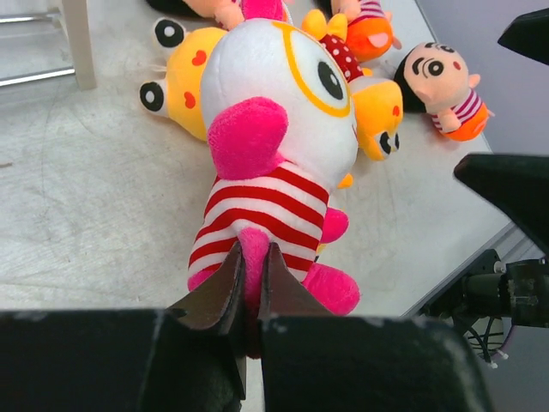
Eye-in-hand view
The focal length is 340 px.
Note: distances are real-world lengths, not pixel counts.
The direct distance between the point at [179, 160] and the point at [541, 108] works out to 652 mm.
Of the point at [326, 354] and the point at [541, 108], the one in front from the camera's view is the point at [326, 354].
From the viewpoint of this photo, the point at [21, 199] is 302 mm away.
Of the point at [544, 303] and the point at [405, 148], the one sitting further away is the point at [405, 148].
